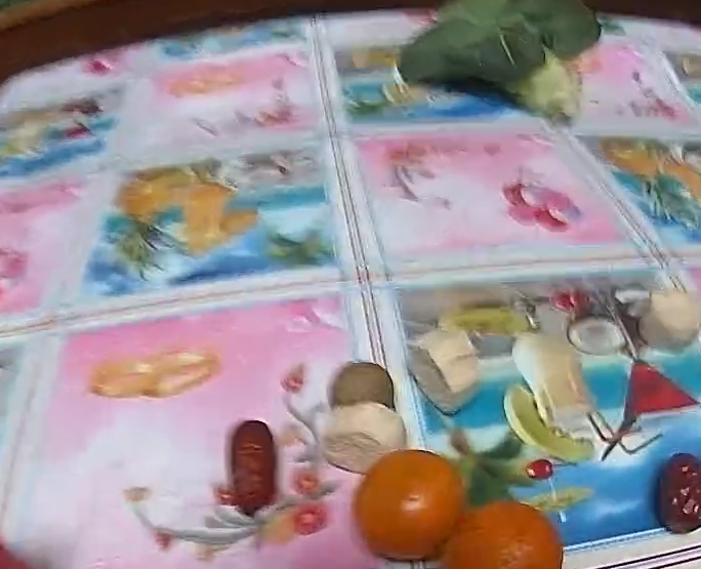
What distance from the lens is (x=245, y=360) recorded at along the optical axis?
244 mm

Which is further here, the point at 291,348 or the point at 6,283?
the point at 6,283

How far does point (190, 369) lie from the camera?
0.24 metres

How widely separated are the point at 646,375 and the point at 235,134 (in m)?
0.29

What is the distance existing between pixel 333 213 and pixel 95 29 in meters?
1.05

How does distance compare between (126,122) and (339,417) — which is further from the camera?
(126,122)

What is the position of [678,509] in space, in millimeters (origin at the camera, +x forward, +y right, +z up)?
(168, 103, -65)

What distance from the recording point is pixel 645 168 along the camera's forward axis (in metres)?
0.36

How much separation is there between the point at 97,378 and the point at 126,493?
0.06 metres

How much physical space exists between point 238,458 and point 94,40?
3.901 feet

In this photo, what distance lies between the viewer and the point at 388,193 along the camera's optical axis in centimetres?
33.5

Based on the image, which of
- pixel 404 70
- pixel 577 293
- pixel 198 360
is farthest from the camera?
pixel 404 70

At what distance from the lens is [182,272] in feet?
0.96

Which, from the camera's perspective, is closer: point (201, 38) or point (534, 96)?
point (534, 96)

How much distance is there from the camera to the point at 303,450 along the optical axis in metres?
0.21

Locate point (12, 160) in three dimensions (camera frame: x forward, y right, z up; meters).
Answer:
(0.407, -0.241, 0.100)

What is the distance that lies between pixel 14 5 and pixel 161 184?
1.06m

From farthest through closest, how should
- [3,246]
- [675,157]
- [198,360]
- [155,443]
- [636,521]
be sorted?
[675,157] → [3,246] → [198,360] → [155,443] → [636,521]

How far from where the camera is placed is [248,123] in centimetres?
42.0

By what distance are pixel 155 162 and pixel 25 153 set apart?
120mm

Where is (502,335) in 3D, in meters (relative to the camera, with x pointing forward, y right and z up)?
(0.248, 0.061, -0.019)

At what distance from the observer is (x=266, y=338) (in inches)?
9.95

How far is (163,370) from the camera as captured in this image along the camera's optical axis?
0.793 ft
